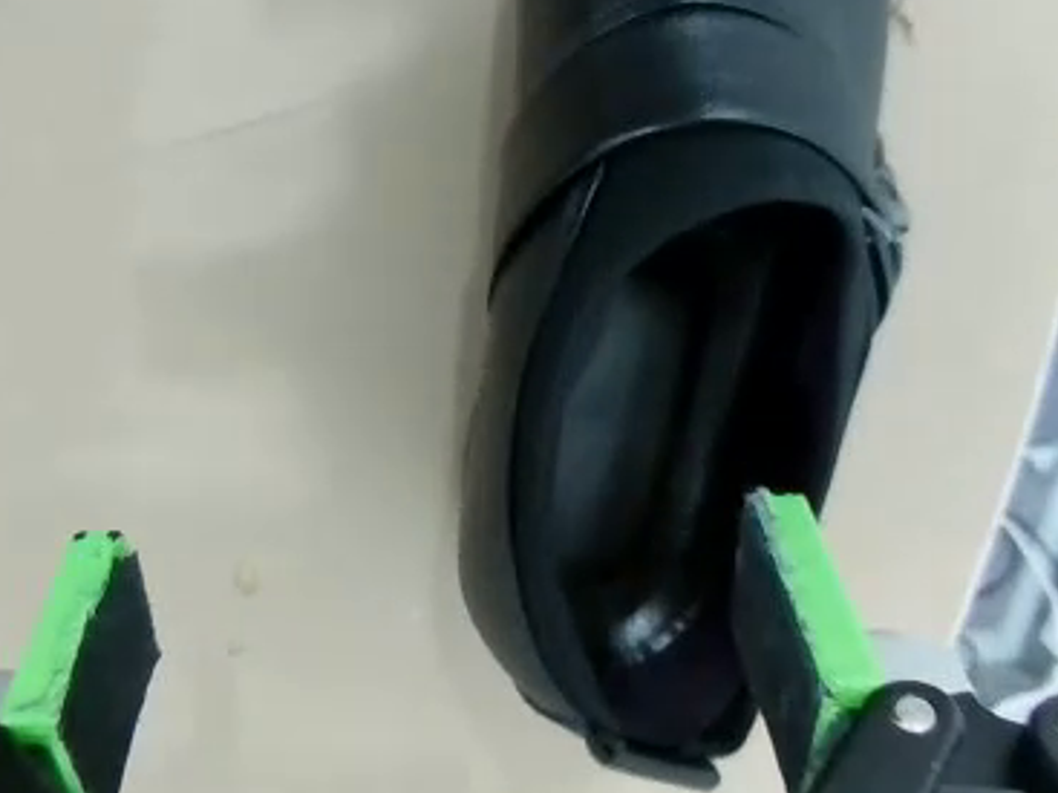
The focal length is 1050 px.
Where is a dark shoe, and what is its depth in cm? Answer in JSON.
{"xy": [701, 220], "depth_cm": 14.9}
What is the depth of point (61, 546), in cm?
26.7
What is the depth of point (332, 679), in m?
0.285
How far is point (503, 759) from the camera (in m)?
0.297
